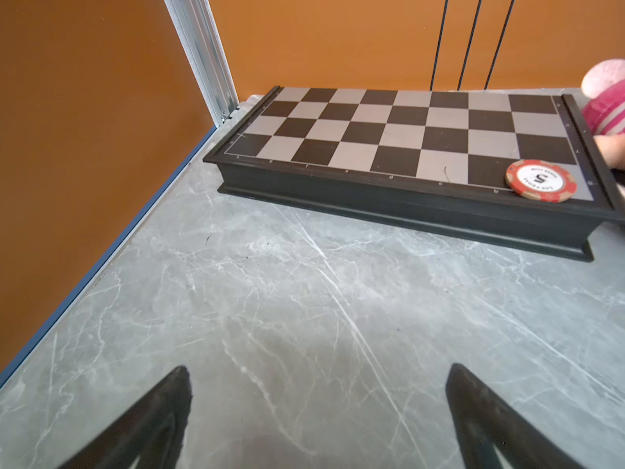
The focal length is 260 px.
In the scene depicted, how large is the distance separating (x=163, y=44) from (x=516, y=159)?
0.426m

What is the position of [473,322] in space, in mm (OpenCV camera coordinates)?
(101, 51, 163)

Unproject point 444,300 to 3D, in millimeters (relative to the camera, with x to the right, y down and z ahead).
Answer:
(88, 41, 174)

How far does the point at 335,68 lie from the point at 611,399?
428mm

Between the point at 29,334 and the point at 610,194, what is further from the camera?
the point at 29,334

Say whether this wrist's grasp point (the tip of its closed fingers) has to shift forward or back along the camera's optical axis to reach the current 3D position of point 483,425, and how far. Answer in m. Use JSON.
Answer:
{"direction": "back", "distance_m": 0.021}

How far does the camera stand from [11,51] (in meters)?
0.210

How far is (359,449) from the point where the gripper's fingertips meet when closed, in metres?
0.068

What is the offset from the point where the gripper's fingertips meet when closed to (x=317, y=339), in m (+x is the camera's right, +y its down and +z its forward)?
(0.002, 0.014, 0.076)

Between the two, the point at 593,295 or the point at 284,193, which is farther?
the point at 284,193

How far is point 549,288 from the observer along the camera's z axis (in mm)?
169

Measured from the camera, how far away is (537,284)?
171mm

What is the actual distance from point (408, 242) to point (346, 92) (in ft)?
0.636

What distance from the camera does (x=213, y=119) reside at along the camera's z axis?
45.9 centimetres

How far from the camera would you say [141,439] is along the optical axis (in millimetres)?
71

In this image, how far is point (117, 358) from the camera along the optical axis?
18.2 centimetres

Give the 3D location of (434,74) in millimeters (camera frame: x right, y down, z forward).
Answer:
(176, -216, 370)

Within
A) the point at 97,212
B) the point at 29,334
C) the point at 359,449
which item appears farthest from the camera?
the point at 97,212

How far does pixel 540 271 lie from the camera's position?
177mm

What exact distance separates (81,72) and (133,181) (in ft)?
0.346

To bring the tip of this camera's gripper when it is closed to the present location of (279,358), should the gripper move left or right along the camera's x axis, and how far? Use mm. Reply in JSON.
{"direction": "left", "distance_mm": 22}

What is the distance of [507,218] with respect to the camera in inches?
7.04

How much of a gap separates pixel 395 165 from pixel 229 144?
164 mm

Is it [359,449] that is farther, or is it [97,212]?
[97,212]

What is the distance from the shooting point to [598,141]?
194 millimetres

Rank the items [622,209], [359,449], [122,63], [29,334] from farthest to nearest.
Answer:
[122,63] → [29,334] → [622,209] → [359,449]

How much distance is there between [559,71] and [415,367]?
1.375 feet
